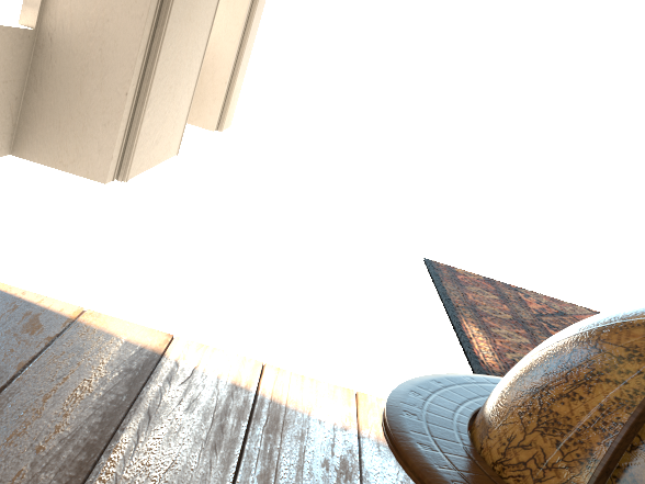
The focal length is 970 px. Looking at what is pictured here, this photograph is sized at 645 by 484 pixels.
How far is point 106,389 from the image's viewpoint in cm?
420

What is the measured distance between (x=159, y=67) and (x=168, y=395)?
224 inches

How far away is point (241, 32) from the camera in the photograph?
1658 centimetres

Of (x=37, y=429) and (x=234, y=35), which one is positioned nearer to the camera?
(x=37, y=429)

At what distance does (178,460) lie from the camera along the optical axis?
146 inches

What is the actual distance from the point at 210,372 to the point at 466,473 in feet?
10.5

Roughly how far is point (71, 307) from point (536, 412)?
378cm

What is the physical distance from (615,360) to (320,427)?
2.93 m

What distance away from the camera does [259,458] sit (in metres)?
3.98

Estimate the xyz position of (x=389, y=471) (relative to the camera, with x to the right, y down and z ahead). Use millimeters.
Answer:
(301, 1021, 4276)

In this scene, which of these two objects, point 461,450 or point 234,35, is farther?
point 234,35

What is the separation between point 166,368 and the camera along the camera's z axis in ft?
15.4

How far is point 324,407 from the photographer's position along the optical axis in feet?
15.9

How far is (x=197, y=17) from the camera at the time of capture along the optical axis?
10.9 meters

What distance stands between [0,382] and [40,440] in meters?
0.51

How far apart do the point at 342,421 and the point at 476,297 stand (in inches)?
175

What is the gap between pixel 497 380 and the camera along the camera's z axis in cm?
243

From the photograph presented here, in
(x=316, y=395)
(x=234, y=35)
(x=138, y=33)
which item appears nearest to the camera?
(x=316, y=395)

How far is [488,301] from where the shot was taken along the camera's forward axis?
354 inches

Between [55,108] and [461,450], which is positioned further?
[55,108]

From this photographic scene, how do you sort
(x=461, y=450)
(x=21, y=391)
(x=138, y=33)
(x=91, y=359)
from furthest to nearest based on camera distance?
(x=138, y=33), (x=91, y=359), (x=21, y=391), (x=461, y=450)

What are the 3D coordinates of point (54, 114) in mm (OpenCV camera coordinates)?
(-2419, -1142, 8822)

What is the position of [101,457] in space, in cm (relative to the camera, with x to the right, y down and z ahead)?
(-82, 80, 354)
